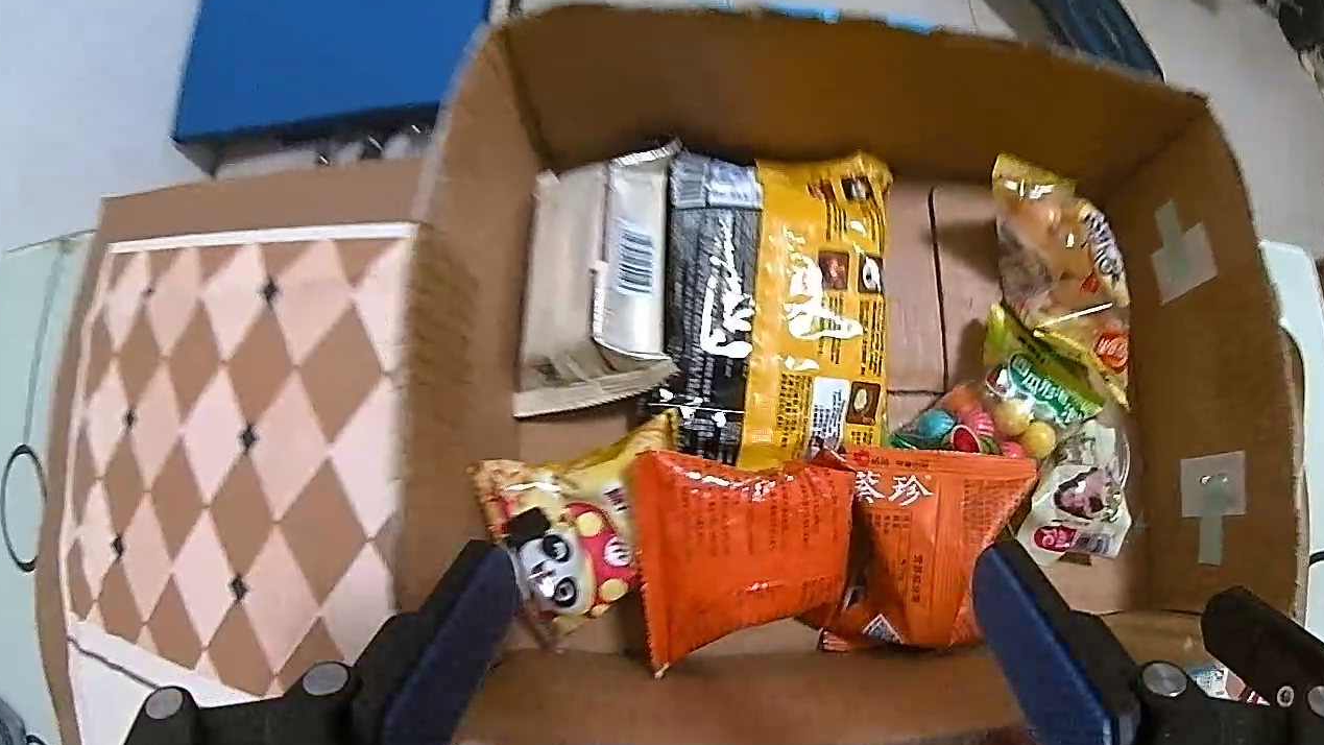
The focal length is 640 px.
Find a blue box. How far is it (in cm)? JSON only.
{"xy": [339, 23], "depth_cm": 57.3}
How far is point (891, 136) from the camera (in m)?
0.289
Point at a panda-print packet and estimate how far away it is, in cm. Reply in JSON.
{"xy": [557, 546], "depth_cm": 22.7}
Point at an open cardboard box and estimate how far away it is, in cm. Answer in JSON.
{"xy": [1247, 377], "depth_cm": 22.4}
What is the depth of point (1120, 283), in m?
0.259
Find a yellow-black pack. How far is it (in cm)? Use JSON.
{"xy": [820, 306], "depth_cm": 26.3}
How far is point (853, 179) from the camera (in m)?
0.294
